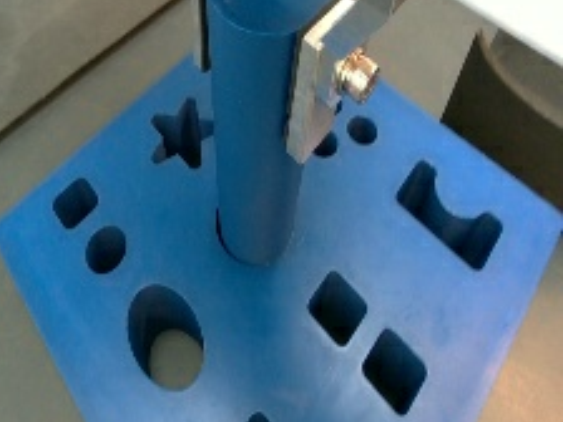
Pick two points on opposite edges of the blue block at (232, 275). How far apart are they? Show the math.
Physical span ≈ 27.1 cm
Opposite edges: (13, 275), (539, 275)
Apparent span = 539 - 13 = 526 px
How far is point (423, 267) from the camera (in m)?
0.200
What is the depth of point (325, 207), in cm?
21.9
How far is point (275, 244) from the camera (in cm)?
19.1
